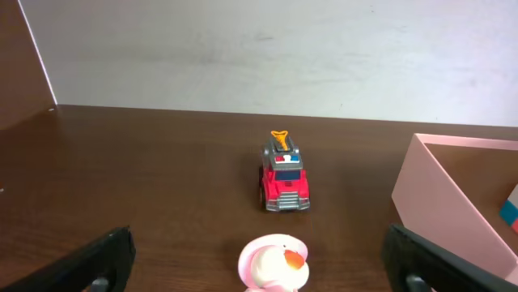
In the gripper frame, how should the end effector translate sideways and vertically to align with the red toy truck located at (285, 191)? 3.3 cm right / 12.5 cm down
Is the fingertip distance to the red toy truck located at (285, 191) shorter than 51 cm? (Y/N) Y
